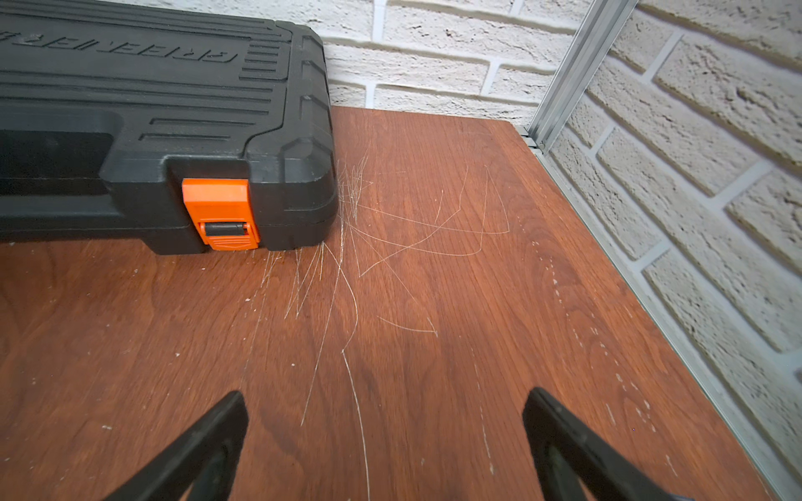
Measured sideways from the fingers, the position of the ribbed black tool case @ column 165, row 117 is 13.5 centimetres to the left.
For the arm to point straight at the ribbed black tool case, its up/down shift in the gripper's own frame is 7.7 centimetres up.
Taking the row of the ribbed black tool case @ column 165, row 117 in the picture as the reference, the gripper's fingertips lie below it.
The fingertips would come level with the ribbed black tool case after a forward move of 12.0 centimetres.
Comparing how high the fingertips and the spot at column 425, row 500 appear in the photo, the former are higher.
